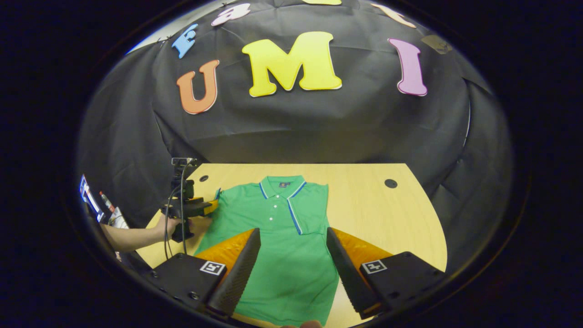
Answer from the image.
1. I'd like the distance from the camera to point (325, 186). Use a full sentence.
The camera sees point (325, 186) at a depth of 51.8 cm.
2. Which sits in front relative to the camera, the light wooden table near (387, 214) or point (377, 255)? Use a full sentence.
Depth-wise, of the light wooden table near (387, 214) and point (377, 255), the nearer is point (377, 255).
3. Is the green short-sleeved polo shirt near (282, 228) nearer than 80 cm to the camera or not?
Yes
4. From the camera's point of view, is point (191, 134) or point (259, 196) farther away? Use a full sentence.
Of point (259, 196) and point (191, 134), the one sitting further away is point (191, 134).
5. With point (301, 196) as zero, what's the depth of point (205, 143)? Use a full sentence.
The camera's distance to point (205, 143) is greater than its distance to point (301, 196) by 17.5 cm.
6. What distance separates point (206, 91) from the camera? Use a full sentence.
The picture puts point (206, 91) at a depth of 49.6 cm.
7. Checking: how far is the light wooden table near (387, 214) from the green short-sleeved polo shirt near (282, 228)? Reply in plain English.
Straight-line distance, the light wooden table near (387, 214) to the green short-sleeved polo shirt near (282, 228): 32.9 cm.
